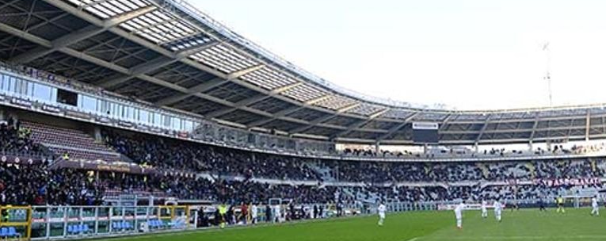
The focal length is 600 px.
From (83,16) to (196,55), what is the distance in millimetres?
11663

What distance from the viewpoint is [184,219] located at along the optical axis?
3403 cm

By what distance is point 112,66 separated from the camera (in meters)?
45.6

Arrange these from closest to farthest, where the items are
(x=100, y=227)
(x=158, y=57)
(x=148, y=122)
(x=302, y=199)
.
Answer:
(x=100, y=227) < (x=158, y=57) < (x=148, y=122) < (x=302, y=199)

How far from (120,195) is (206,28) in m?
13.2

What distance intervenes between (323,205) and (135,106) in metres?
19.3

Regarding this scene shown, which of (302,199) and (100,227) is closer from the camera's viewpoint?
(100,227)

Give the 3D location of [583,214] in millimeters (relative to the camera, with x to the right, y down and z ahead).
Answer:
(20523, 6875, 42925)

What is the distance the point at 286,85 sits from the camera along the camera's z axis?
58.2 m

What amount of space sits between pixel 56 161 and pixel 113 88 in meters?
12.5

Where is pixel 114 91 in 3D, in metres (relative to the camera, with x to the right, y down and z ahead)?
(-16.38, -2.52, 52.42)

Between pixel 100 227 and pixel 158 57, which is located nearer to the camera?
pixel 100 227

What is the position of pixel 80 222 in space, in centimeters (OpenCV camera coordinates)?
(-947, 433, 2579)

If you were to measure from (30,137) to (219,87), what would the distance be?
18.2 metres

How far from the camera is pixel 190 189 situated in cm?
5160

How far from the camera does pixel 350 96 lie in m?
64.2

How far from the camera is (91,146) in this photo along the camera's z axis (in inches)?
1870

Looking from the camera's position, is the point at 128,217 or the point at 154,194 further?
the point at 154,194

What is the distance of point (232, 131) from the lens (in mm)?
66112

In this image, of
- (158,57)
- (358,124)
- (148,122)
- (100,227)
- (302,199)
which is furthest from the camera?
(358,124)

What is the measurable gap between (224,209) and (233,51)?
13791 millimetres

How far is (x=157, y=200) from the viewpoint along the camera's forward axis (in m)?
44.3

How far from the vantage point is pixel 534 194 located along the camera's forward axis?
253 ft
